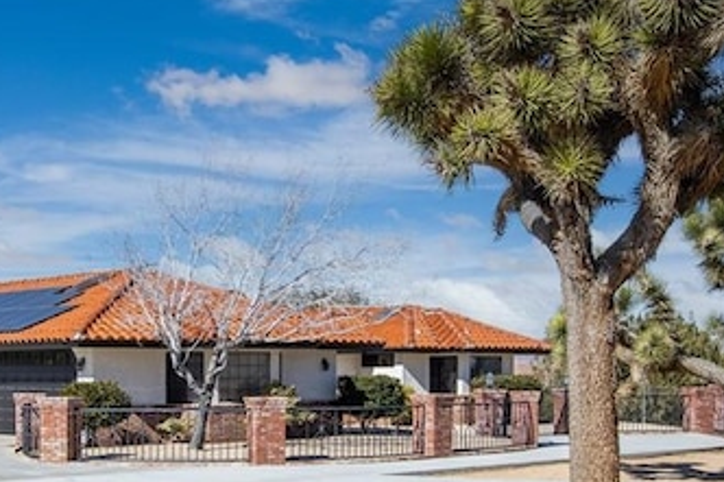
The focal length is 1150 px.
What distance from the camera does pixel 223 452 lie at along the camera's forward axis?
79.8 ft

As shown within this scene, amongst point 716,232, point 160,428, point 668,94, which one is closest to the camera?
point 668,94

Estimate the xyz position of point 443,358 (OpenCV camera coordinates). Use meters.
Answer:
(2.75, 3.99, 39.09)

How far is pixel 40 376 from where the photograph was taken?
28957 mm

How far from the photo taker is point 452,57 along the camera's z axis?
11.4 m

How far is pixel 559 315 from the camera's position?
2210 cm

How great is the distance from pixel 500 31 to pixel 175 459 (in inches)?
554

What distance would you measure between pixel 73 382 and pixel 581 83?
19611 millimetres

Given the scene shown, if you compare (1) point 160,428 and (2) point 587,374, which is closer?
(2) point 587,374

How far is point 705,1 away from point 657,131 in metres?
1.21

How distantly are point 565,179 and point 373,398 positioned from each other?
23.8 m

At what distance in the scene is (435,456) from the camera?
2454 cm

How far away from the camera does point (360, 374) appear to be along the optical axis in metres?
36.7

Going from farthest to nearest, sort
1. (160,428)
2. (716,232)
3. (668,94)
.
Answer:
(160,428) → (716,232) → (668,94)

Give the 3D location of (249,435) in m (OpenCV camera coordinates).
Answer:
(-2.15, 3.73, 21.85)

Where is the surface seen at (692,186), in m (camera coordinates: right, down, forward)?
(3.15, -0.51, 11.42)

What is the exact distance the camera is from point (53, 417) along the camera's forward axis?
22.4 metres

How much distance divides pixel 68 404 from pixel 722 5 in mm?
15674

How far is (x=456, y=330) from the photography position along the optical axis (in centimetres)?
4052

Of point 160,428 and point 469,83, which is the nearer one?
point 469,83

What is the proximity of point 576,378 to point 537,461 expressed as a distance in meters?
13.6

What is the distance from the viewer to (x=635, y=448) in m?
28.8
